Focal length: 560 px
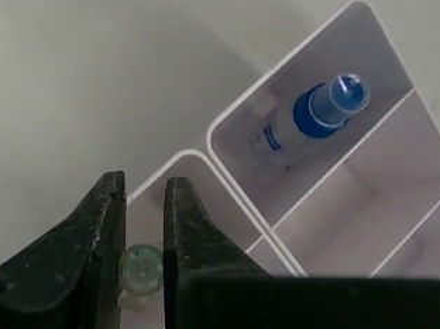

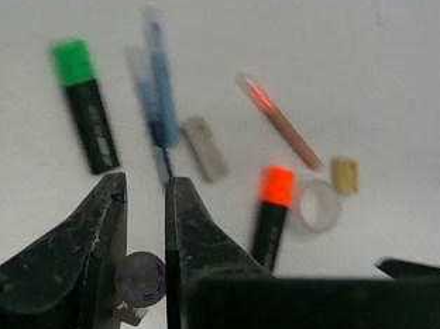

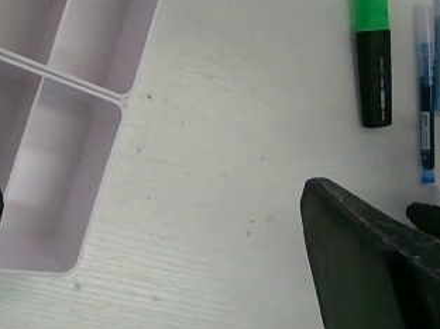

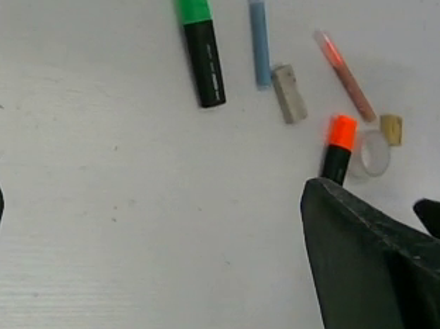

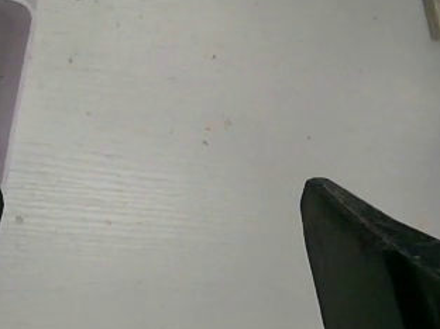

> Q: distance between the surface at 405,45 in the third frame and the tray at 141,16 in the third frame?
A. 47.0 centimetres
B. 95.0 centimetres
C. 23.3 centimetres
C. 23.3 centimetres
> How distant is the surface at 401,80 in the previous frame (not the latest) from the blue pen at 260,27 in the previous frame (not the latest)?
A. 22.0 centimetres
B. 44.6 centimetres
A. 22.0 centimetres
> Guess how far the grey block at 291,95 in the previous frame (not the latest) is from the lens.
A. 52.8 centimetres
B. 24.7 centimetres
A. 52.8 centimetres
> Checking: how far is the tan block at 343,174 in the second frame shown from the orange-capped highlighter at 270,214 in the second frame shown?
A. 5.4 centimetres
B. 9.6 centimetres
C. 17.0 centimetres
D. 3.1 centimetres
B. 9.6 centimetres
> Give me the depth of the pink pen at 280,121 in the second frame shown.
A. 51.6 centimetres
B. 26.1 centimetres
A. 51.6 centimetres
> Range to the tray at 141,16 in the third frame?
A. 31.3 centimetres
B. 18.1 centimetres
A. 31.3 centimetres
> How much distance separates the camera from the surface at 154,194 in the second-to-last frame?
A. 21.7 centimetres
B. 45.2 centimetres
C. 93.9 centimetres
B. 45.2 centimetres
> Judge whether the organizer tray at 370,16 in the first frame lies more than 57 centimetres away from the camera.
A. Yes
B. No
B. No
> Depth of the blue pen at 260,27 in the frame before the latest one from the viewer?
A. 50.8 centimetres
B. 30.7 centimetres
A. 50.8 centimetres
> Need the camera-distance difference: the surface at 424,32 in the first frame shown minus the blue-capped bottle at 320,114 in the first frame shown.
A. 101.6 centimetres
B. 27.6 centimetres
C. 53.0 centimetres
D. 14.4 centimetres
D. 14.4 centimetres
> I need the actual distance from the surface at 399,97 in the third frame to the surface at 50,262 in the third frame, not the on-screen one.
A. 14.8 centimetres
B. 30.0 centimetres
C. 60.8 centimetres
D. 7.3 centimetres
B. 30.0 centimetres
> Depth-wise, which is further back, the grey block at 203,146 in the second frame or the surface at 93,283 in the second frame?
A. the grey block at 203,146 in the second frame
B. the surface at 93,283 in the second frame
A. the grey block at 203,146 in the second frame
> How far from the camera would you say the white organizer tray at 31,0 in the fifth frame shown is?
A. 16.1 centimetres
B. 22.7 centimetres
B. 22.7 centimetres
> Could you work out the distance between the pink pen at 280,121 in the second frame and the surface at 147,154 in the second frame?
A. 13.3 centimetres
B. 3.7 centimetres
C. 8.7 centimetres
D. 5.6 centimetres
A. 13.3 centimetres
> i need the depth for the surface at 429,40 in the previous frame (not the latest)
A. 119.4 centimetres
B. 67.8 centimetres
B. 67.8 centimetres
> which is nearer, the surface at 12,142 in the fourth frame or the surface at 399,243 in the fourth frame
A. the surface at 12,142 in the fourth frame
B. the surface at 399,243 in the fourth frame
B. the surface at 399,243 in the fourth frame
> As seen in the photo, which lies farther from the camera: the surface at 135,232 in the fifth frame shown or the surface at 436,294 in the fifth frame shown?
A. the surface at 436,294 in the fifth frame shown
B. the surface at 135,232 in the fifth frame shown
B. the surface at 135,232 in the fifth frame shown
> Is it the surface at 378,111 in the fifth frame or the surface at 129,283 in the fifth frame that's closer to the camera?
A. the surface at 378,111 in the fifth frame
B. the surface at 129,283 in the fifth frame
B. the surface at 129,283 in the fifth frame
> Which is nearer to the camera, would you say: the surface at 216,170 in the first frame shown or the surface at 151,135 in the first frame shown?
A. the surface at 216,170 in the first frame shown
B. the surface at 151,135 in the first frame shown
A. the surface at 216,170 in the first frame shown
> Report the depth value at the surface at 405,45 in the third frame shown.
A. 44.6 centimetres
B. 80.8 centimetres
A. 44.6 centimetres
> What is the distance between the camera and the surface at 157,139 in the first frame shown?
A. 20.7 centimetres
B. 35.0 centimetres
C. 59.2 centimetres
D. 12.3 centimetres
B. 35.0 centimetres
